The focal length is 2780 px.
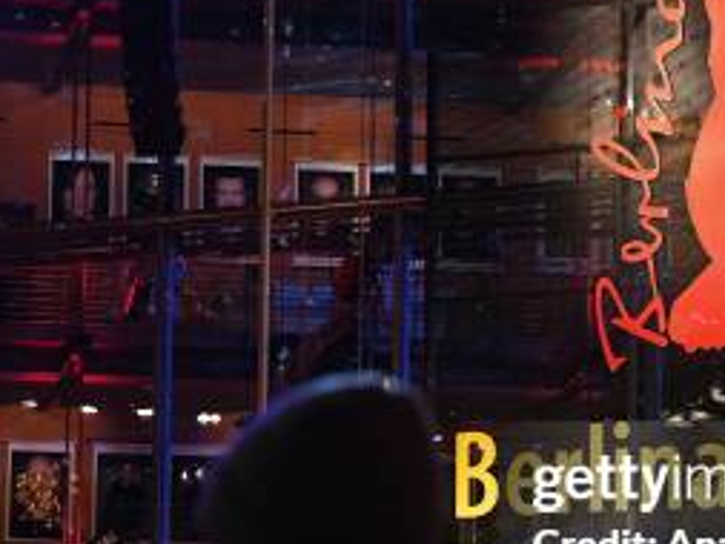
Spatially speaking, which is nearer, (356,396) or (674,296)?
(356,396)

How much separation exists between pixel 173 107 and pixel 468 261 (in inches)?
99.4

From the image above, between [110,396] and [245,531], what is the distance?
918 inches

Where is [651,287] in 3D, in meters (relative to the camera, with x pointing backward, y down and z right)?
(-18.33, 0.10, 1.91)

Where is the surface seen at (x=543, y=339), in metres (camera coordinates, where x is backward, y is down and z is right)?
(-20.32, 0.49, 1.32)

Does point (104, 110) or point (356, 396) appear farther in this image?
point (104, 110)

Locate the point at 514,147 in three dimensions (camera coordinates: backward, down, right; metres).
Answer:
(-19.45, -0.87, 1.06)

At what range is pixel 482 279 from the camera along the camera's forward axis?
66.0 ft

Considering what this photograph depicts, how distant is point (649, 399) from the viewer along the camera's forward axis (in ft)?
59.5

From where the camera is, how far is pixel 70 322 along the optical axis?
78.7 ft

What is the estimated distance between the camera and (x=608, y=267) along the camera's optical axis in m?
18.7

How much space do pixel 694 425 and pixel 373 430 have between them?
14799 mm

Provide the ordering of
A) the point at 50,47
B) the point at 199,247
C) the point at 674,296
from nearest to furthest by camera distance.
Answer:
1. the point at 674,296
2. the point at 199,247
3. the point at 50,47

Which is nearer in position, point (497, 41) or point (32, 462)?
point (497, 41)

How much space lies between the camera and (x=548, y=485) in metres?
17.4

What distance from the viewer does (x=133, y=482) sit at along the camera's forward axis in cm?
2610

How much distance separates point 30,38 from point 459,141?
6683 mm

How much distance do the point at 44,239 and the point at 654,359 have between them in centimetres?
590

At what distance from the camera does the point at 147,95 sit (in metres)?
20.7

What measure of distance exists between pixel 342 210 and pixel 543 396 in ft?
6.73

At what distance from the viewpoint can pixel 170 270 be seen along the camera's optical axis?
2169 centimetres

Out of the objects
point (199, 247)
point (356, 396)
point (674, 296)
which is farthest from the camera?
point (199, 247)

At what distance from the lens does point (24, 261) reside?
22.5 meters
